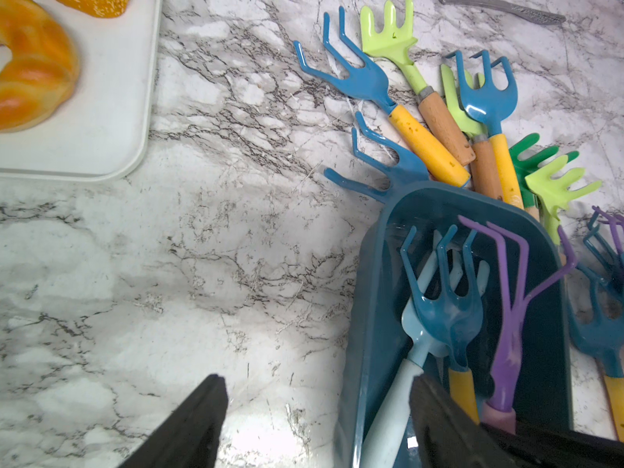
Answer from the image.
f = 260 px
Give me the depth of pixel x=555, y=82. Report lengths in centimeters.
The depth is 35.5 centimeters.
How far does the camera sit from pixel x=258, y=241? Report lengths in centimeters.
22.2 centimeters or so.
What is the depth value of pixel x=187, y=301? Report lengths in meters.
It's roughly 0.200 meters from the lens.
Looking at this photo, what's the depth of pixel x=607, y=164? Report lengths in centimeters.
I'd say 34.7 centimeters.
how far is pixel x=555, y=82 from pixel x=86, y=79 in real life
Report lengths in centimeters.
Roughly 53.7 centimeters in a straight line.
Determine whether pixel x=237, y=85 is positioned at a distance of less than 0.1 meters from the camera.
Nope.
